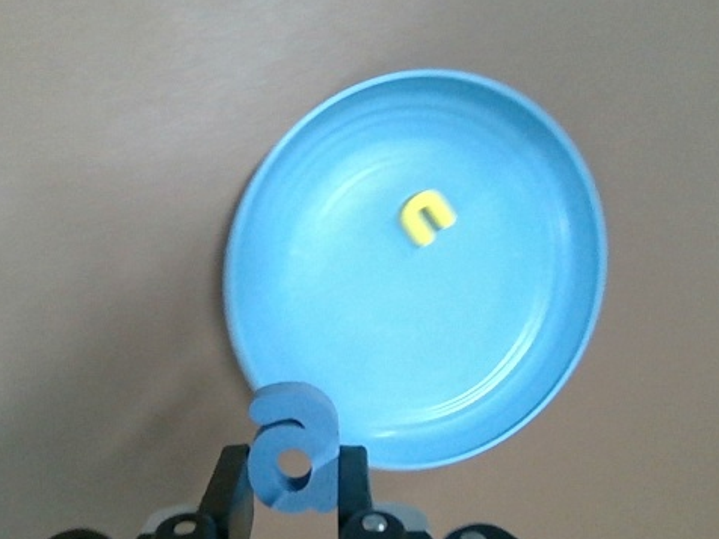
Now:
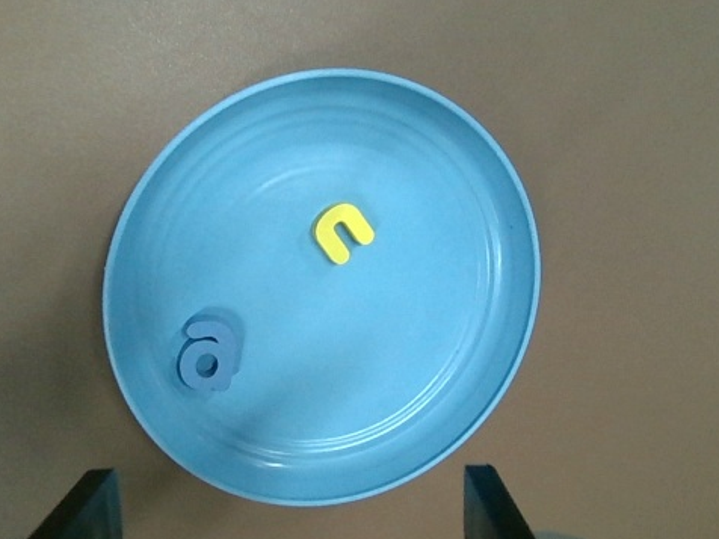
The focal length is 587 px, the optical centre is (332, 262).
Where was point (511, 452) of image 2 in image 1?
[587, 420]
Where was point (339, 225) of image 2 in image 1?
[422, 211]
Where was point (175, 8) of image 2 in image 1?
[275, 29]
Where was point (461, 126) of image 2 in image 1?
[527, 115]
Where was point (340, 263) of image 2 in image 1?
[425, 245]
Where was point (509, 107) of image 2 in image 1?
[564, 99]
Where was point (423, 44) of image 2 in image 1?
[486, 48]
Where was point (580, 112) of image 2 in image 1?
[628, 100]
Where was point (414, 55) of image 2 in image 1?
[478, 57]
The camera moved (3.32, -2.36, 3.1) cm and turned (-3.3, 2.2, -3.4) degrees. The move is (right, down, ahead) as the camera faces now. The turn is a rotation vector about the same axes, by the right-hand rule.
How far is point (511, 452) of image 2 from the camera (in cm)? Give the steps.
In image 1: (587, 420)
Lens distortion: small
Without the rotation = (587, 420) rotated by (3.3, -2.2, 3.4) degrees = (549, 396)
Parallax in y = 396 − 452 = -56 px
Pixels from centre = 396 − 262 = 134 px
Depth = (focal length × move down − pixels from centre × move ahead) / parallax = (587 × (-2.36) − 134 × 3.1) / (-56) = (-1385.32 − 415.4) / (-56) = -1800.72 / (-56) = 32.2 cm
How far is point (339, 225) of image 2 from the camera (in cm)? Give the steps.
In image 1: (422, 211)
Lens distortion: small
Without the rotation = (422, 211) rotated by (3.3, -2.2, 3.4) degrees = (403, 182)
Parallax in x = 403 − 339 = 64 px
Pixels from centre = 403 − 332 = 71 px
Depth = (focal length × move right − pixels from centre × move ahead) / parallax = (587 × 3.32 − 71 × 3.1) / 64 = (1948.84 − 220.1) / 64 = 1728.74 / 64 = 27.0 cm
